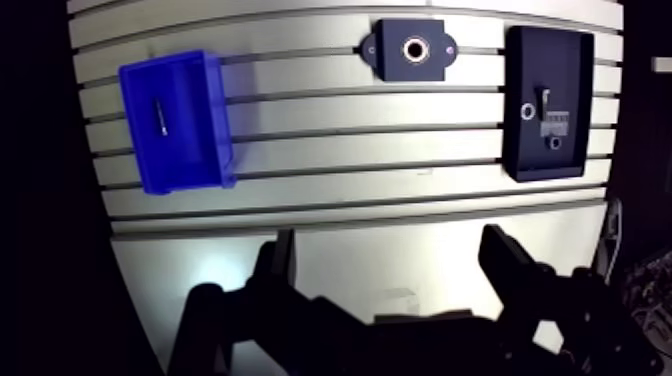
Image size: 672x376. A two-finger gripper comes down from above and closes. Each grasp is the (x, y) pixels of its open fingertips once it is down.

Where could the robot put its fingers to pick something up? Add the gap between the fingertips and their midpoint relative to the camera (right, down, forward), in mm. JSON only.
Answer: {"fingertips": [[198, 116], [238, 101]], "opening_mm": 50, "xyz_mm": [-115, -92, 411]}

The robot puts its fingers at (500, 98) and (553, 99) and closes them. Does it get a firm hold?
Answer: Yes

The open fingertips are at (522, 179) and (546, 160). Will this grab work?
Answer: No

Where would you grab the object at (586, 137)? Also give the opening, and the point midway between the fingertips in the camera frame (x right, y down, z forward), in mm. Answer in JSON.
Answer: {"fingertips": [[504, 95], [557, 91]], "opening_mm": 90, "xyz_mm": [282, -132, 448]}

